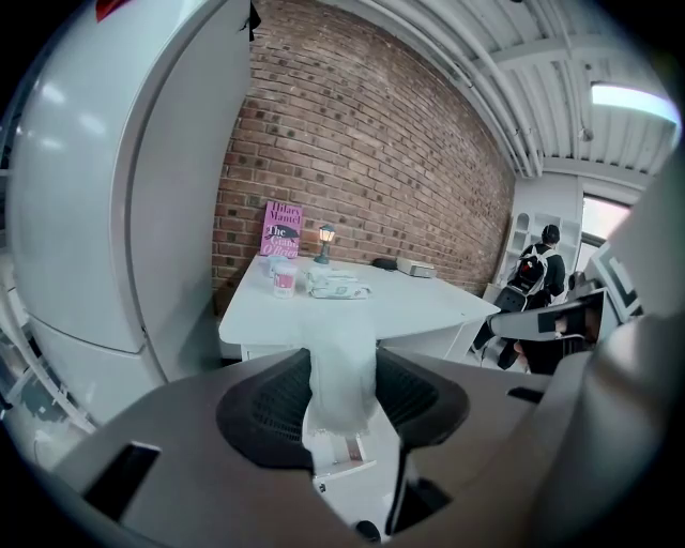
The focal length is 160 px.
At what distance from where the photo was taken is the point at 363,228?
898mm

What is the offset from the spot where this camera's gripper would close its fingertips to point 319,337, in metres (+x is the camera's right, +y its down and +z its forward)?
(-0.022, -0.013, -0.017)

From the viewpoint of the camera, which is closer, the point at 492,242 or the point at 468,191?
the point at 468,191

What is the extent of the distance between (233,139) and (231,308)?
0.740 meters

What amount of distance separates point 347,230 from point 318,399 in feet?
2.741

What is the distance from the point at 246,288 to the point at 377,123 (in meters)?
1.041

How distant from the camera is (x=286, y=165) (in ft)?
2.102

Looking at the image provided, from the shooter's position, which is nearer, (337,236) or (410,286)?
(410,286)

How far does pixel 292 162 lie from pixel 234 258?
0.523 m

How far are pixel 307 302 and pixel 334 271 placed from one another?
5.56 inches

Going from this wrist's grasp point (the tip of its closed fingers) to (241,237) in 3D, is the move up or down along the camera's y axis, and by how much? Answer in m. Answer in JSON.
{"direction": "up", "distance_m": 0.210}

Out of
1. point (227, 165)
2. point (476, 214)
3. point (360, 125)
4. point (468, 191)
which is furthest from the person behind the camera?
point (476, 214)

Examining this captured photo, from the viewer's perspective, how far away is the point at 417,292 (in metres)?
0.644

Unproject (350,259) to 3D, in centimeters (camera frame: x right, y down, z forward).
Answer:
(4.7, -6.7, 92.8)

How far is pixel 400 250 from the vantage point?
3.487 ft

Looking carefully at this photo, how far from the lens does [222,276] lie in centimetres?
67.8

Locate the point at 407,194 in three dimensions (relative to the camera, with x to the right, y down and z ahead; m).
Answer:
(0.415, -0.493, 0.940)

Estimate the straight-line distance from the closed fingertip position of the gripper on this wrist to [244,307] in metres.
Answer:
0.263

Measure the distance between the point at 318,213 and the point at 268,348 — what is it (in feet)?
2.146

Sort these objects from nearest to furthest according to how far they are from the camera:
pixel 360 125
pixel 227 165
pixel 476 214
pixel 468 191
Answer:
1. pixel 227 165
2. pixel 360 125
3. pixel 468 191
4. pixel 476 214

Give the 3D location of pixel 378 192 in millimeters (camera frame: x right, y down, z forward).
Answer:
(206, -453, 861)

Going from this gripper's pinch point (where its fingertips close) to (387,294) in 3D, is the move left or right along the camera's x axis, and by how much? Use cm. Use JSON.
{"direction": "right", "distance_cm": 14.8}

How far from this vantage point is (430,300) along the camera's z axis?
0.589 m

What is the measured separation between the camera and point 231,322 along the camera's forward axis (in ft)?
0.768

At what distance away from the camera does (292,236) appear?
69.3cm

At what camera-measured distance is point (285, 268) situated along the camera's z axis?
34.0 cm

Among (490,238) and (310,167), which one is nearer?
(310,167)
